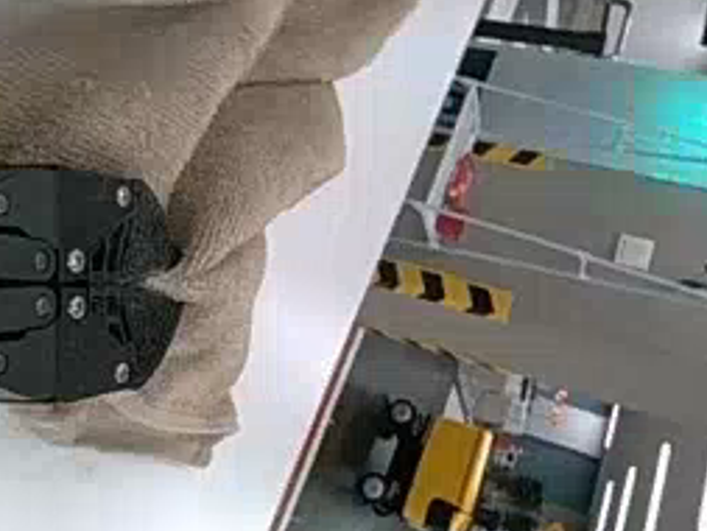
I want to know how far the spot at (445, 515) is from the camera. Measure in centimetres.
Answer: ~379.2 cm
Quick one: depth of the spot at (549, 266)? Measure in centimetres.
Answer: ~218.5 cm
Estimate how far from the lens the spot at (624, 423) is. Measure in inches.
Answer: ~433.4 in
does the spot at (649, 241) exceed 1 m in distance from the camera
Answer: yes
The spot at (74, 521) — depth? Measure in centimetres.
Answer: ~31.9 cm
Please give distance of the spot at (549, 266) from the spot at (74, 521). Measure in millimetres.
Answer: ~2060 mm
